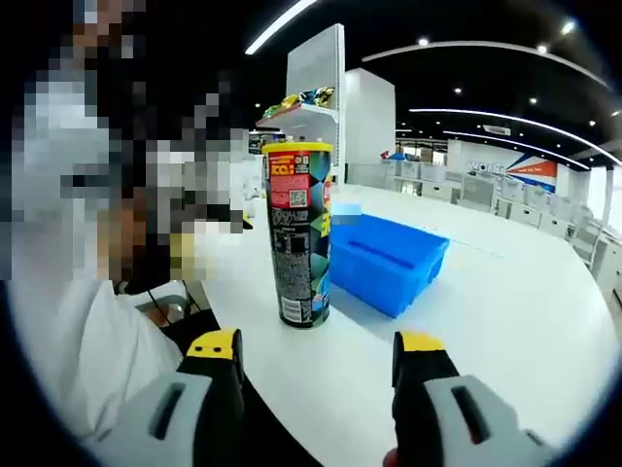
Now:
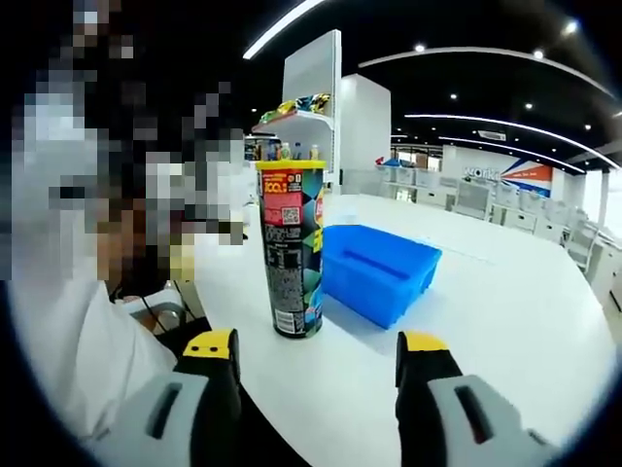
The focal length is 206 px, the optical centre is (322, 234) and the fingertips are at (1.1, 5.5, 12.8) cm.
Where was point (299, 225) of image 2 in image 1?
[307, 208]
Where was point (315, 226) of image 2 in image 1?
[323, 209]
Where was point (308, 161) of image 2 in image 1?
[315, 143]
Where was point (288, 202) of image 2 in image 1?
[295, 184]
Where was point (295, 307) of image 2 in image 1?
[303, 294]
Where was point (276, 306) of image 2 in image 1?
[283, 294]
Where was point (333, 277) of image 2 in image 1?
[340, 266]
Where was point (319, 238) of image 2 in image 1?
[326, 223]
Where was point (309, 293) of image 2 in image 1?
[316, 279]
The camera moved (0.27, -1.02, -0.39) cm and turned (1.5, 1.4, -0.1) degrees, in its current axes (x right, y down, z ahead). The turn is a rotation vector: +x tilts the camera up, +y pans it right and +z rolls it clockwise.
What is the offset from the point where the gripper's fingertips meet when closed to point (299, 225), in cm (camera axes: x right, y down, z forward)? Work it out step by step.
Same point in image 1: (307, 208)
Lens distortion: small
With the camera's turn undone = (307, 208) rotated by (-1.5, -1.4, 0.1) degrees = (302, 213)
Parallax in y = 213 - 225 = -12 px
Pixels from centre = 213 - 234 = -21 px
Depth = (focal length * move down - pixels from centre * move ahead) / parallax = (206 * (-1.02) - (-21) * (-0.39)) / (-12) = (-210.12 - 8.19) / (-12) = -218.31 / (-12) = 18.2 cm
Right of the camera = (x - centre x) * depth / focal length = (299 - 322) * 18.2 / 206 = -2.0 cm
Down from the camera = (y - centre y) * depth / focal length = (225 - 234) * 18.2 / 206 = -0.8 cm
Offset = (right, down, depth) - fingertips = (-2.0, -0.8, 18.2) - (1.1, 5.5, 12.8) = (-3.1, -6.3, 5.4) cm
Between the fingers? no
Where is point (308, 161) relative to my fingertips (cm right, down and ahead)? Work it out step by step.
Same point in image 1: (315, 143)
Lens distortion: too large to triangulate
Estimated depth: about 16.9 cm
Right of the camera: about -1.2 cm
Down from the camera: about -6.3 cm
Offset = (right, down, depth) - fingertips = (-1.2, -6.3, 16.9) - (1.1, 5.5, 12.8) = (-2.3, -11.8, 4.1) cm
Between the fingers? no
